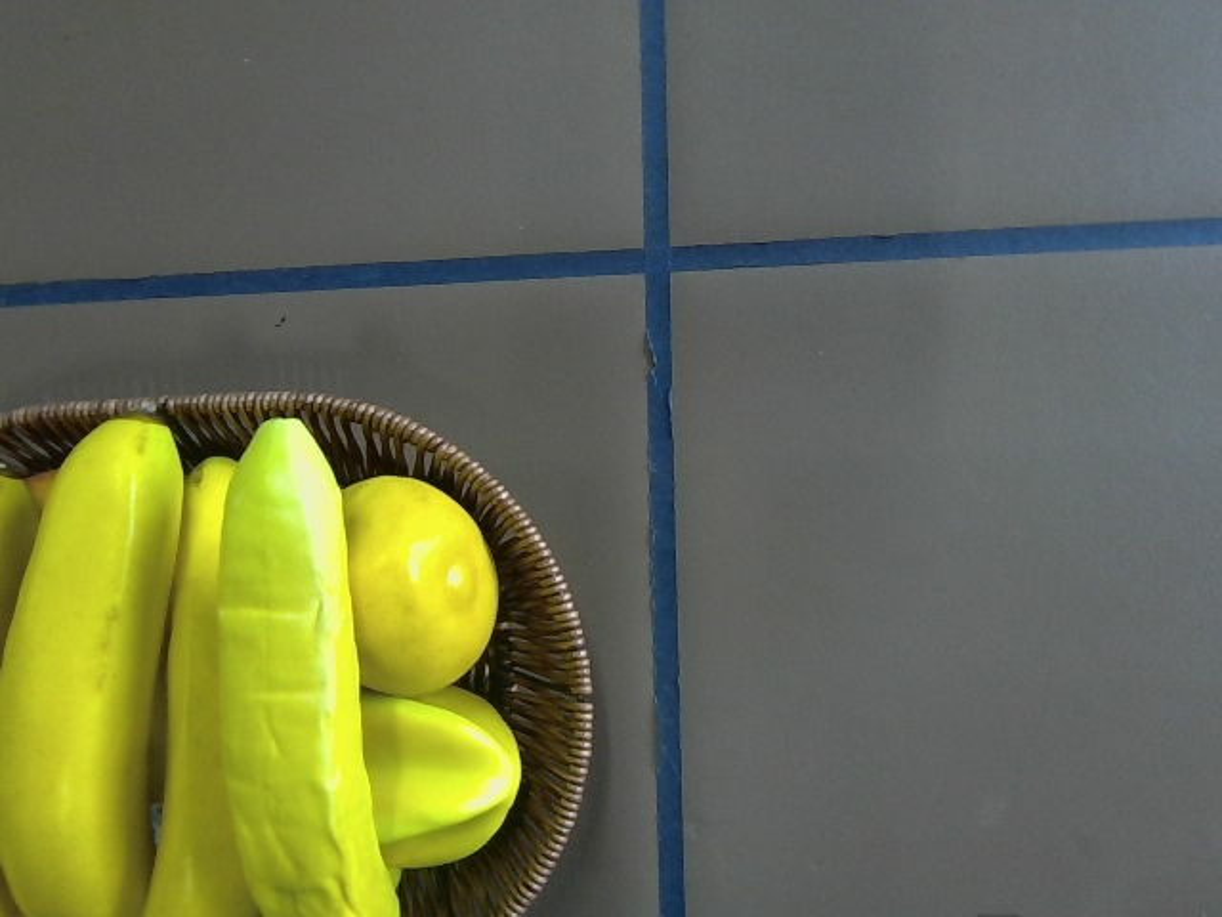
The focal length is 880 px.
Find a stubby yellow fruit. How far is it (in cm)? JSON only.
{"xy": [422, 574], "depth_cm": 29.3}
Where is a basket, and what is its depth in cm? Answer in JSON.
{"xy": [531, 673], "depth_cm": 34.6}
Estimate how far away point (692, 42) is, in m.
0.35
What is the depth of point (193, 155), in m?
0.38
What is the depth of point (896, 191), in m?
0.34
